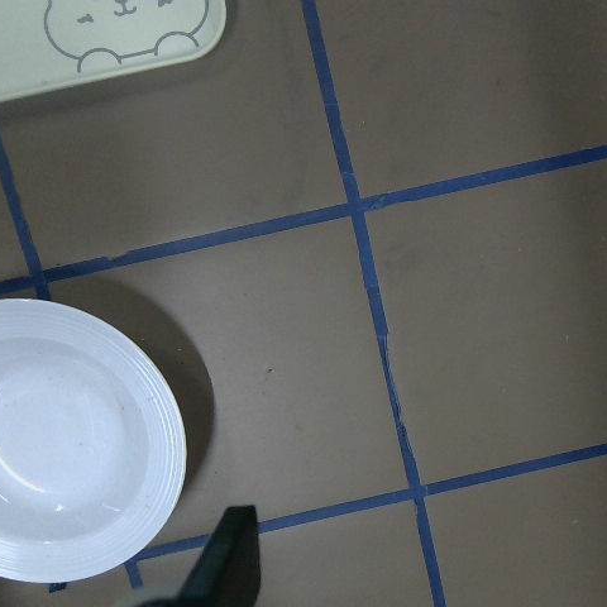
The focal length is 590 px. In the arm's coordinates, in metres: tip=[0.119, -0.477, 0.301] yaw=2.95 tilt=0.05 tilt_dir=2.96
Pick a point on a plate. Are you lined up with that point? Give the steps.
Plate: at (85, 449)
Where the gripper would land: (386, 334)
Offset right in the picture ≈ -0.239 m
Offset up in the picture ≈ -0.084 m
Picture right, in the arm's axes = (cos(yaw), sin(yaw)) = (cos(2.95), sin(2.95)) = (-0.982, 0.190)
Picture up, in the arm's axes = (-sin(yaw), cos(yaw)) = (-0.190, -0.982)
Move = offset right * picture right + offset up * picture up = -0.239 * (-0.982, 0.190) + (-0.084) * (-0.190, -0.982) = (0.251, 0.037) m
Goal = tip + move = (0.119, -0.477) + (0.251, 0.037) = (0.370, -0.440) m
Length of the move = sqrt(0.251^2 + 0.037^2) = 0.254 m
Lined up (within 0.02 m)? 0.254 >= 0.02, so no
